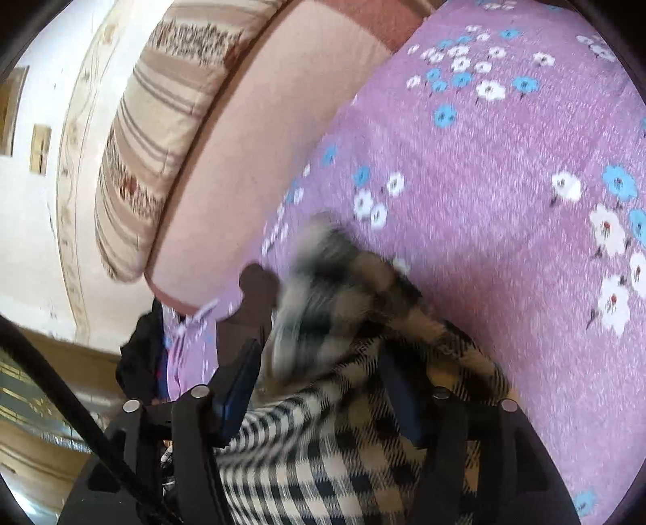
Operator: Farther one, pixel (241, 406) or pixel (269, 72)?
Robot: Pixel (269, 72).
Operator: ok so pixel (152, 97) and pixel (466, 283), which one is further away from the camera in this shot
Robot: Pixel (152, 97).
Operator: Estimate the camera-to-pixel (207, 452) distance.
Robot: 4.9 cm.
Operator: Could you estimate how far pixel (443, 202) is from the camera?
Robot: 14.2 cm.
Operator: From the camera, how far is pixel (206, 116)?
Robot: 27.1 cm.
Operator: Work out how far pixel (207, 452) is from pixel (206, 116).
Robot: 37.7 cm.
